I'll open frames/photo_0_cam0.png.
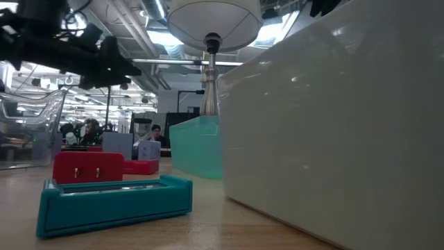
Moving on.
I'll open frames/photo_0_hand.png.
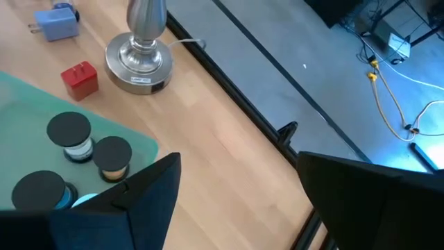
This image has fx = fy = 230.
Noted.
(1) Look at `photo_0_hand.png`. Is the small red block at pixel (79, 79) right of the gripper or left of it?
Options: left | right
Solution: left
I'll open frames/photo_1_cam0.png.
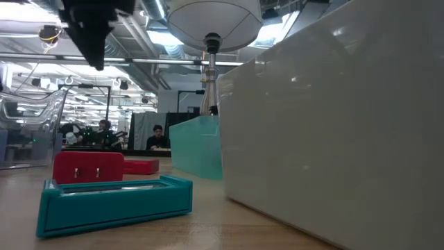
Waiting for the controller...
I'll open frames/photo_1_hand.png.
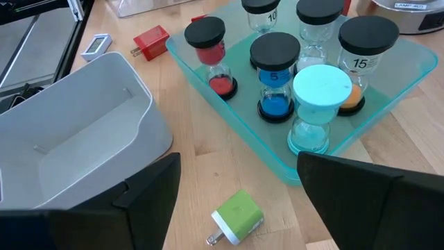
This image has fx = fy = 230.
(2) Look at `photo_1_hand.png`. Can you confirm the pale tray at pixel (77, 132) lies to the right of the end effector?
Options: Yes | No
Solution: No
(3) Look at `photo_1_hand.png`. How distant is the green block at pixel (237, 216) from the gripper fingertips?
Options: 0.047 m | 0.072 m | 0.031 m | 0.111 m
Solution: 0.111 m
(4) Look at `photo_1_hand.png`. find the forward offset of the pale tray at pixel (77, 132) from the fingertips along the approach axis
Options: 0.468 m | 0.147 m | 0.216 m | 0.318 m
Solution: 0.216 m
